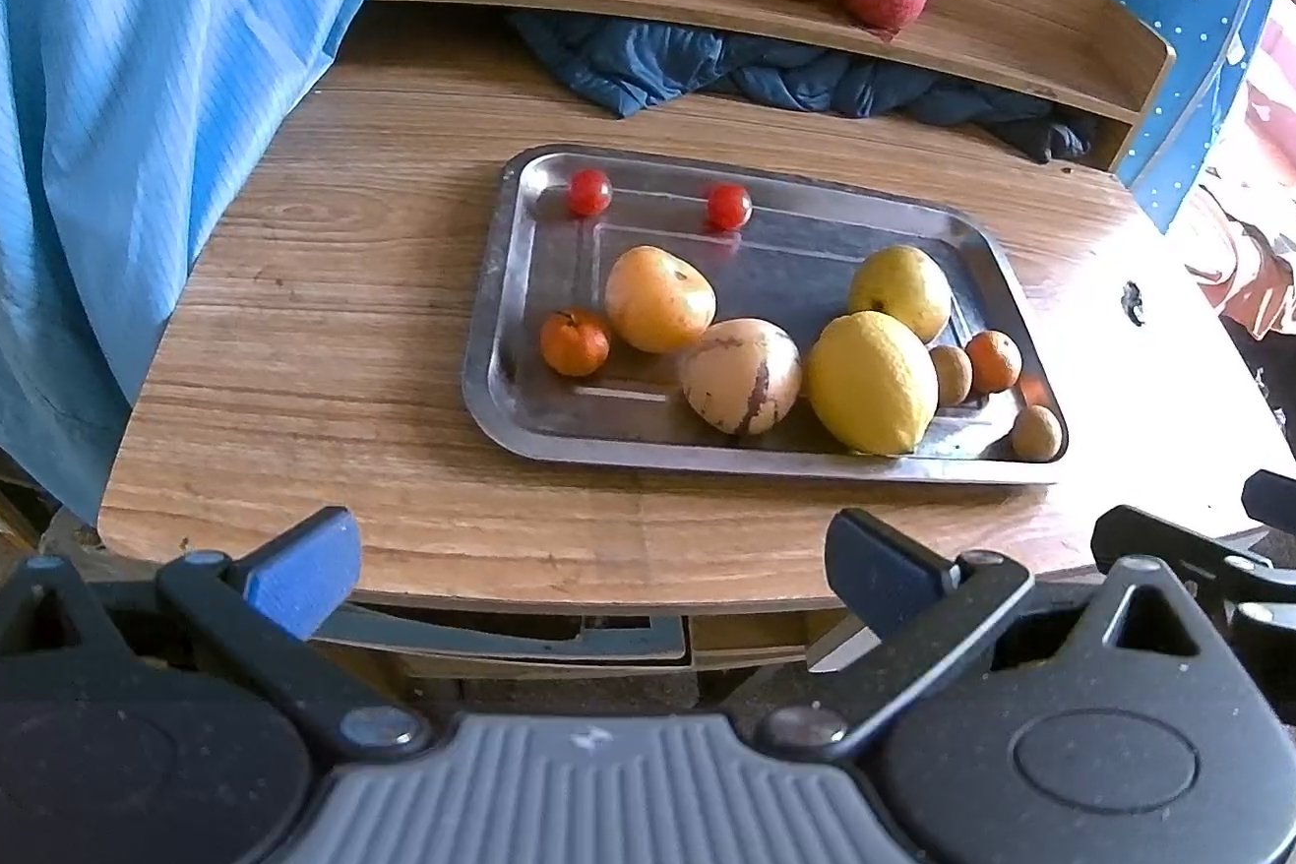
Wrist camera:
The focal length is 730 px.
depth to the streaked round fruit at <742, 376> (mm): 279
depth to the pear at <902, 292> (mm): 311
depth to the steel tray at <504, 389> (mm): 301
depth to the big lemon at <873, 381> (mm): 276
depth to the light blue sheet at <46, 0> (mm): 227
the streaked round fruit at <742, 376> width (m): 0.048
